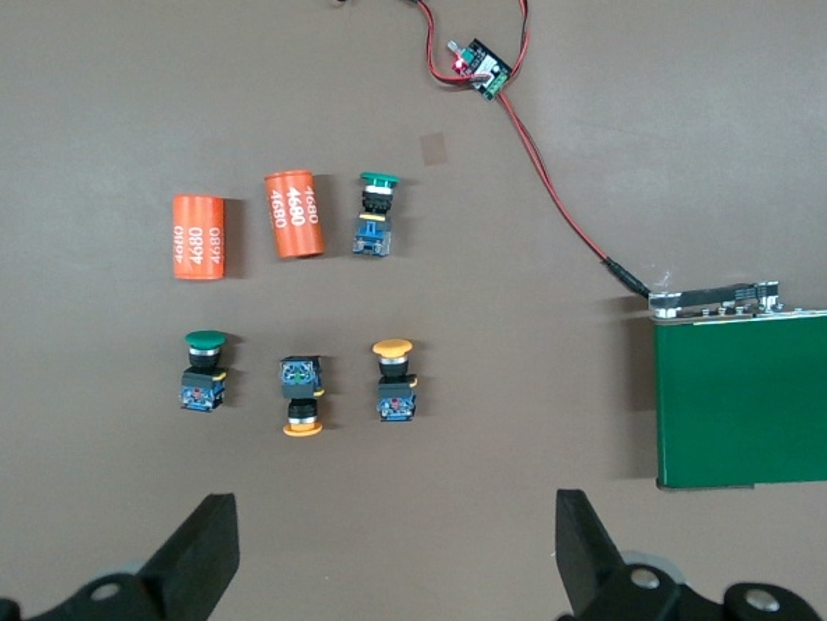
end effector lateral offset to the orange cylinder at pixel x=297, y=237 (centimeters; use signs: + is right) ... -12.0
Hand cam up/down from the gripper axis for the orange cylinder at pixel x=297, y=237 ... up
